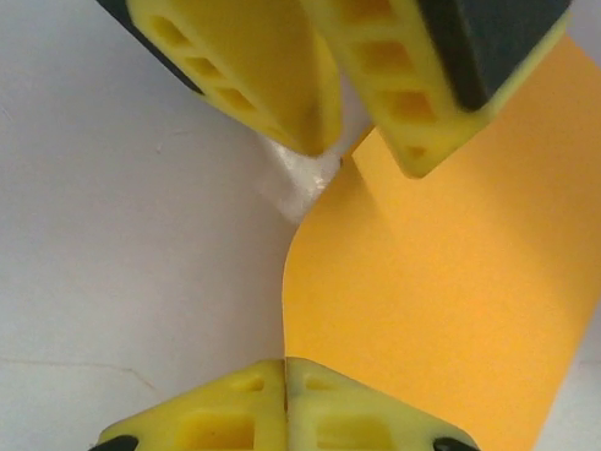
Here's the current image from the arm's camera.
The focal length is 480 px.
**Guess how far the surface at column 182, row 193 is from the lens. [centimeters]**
14.3 cm

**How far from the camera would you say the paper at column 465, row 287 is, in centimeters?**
15.2 cm

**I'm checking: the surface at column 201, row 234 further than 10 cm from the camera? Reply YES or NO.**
YES

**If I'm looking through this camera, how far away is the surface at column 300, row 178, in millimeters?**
155 mm

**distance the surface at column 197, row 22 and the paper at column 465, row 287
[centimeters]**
10.9 cm

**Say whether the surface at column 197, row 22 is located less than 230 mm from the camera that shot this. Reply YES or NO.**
YES

